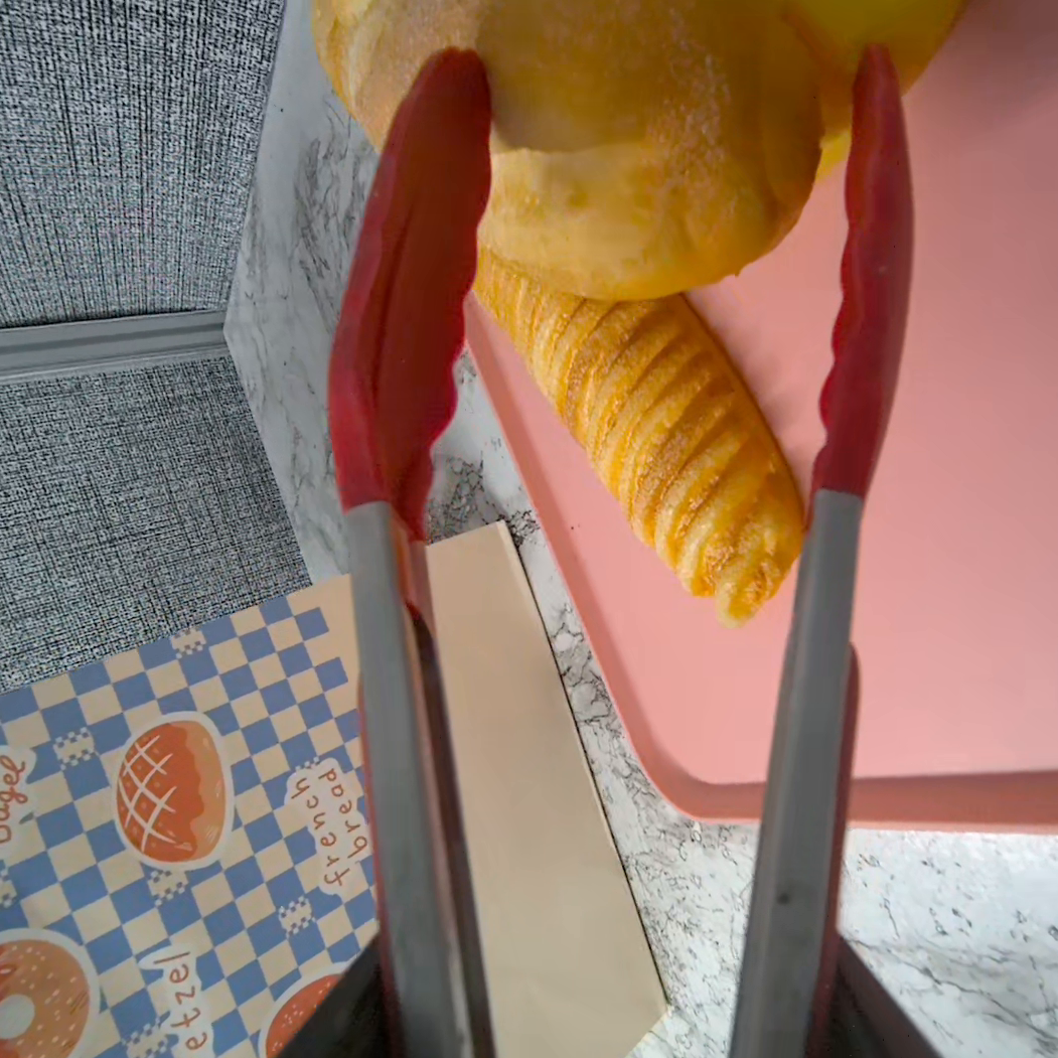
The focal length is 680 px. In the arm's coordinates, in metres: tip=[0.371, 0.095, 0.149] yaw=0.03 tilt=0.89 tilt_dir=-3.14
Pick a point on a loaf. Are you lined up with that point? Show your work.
Loaf: at (645, 158)
Spot straight below the gripper: (1012, 639)
Error right in the image ≈ -0.052 m
Error up in the image ≈ 0.099 m
Image right, in the arm's axes = (cos(yaw), sin(yaw)) = (cos(0.03), sin(0.03)) = (1.000, 0.030)
Image up, in the arm's axes = (-sin(yaw), cos(yaw)) = (-0.030, 1.000)
Move = error right × image right + error up × image up = -0.052 × (1.000, 0.030) + 0.099 × (-0.030, 1.000) = (-0.055, 0.097) m
Goal = tip + move = (0.371, 0.095) + (-0.055, 0.097) = (0.316, 0.192) m
Distance to move = √((-0.055)² + 0.097²) = 0.112 m
Lined up (within 0.02 m)? 0.112 ≥ 0.02, so no
